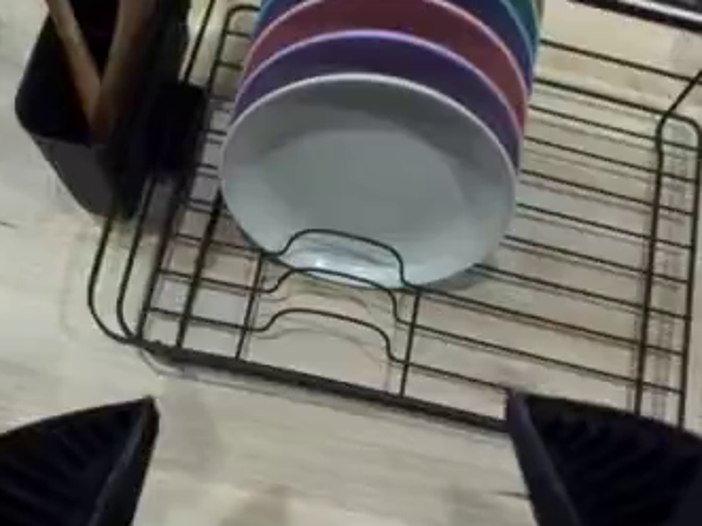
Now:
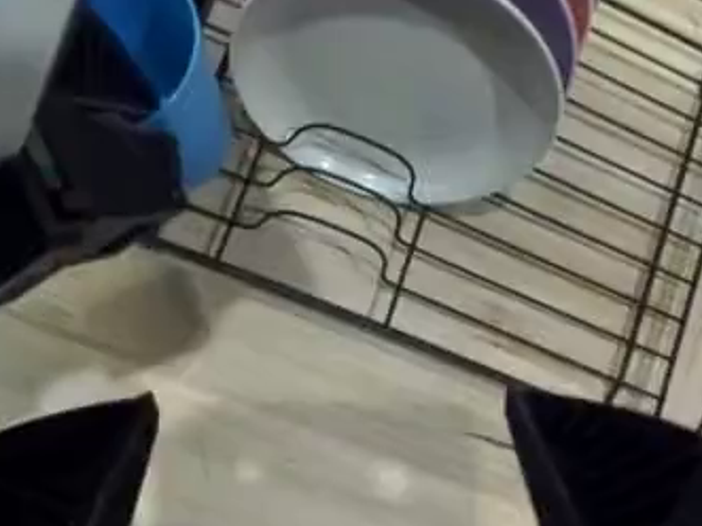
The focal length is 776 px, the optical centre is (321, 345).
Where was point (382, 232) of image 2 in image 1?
[383, 316]
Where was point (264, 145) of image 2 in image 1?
[263, 256]
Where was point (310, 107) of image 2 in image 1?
[299, 216]
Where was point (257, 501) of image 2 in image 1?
out of view
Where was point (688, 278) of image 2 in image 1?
[681, 314]
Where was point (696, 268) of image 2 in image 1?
[687, 303]
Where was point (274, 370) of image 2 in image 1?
[303, 458]
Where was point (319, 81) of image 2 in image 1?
[302, 193]
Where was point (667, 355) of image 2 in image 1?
[676, 388]
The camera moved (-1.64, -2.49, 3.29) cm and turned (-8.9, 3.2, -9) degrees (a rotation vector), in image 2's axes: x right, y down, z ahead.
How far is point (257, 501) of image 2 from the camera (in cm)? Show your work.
Same point in image 1: out of view, so can't triangulate
Depth by eye ≈ 46.3 cm
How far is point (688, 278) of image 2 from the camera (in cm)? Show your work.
Same point in image 1: (681, 314)
Lens distortion: small
Without the rotation = (681, 314) rotated by (8.9, -3.2, 9) degrees = (644, 248)
Parallax in x = 644 − 688 = -44 px
Pixels from centre = 644 − 321 = 323 px
Depth = (focal length × move right − pixels from centre × move ahead) / parallax = (776 × (-1.64) − 323 × 3.29) / (-44) = (-1272.64 − 1062.67) / (-44) = -2335.31 / (-44) = 53.1 cm
